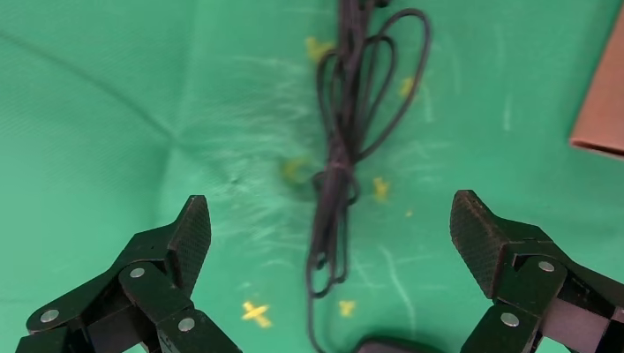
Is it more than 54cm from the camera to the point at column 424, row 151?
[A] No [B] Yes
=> [A]
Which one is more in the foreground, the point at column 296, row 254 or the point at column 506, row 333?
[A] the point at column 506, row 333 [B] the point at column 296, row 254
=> [A]
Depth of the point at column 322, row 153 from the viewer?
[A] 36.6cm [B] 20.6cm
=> [B]
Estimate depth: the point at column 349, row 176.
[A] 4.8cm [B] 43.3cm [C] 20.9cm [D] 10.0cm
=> [C]
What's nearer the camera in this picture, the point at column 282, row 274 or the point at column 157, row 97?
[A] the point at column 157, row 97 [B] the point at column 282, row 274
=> [A]
